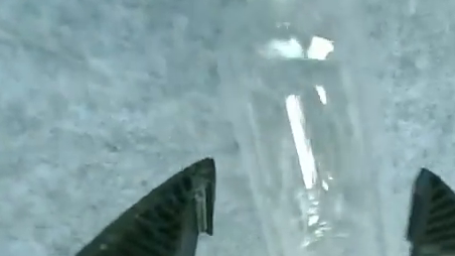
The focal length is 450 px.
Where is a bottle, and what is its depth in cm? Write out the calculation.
Pixel: (291, 98)
Edges: (240, 146), (364, 122)
Span in pixels = √((364 - 240)² + (146 - 122)²) = 126 px
Real span ≈ 4.2 cm
Depth = focal length · real span / span in pixels = 450 · 4.2 / 126 = 15.0 cm
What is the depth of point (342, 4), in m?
0.136
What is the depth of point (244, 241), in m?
0.169
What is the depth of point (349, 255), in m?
0.171
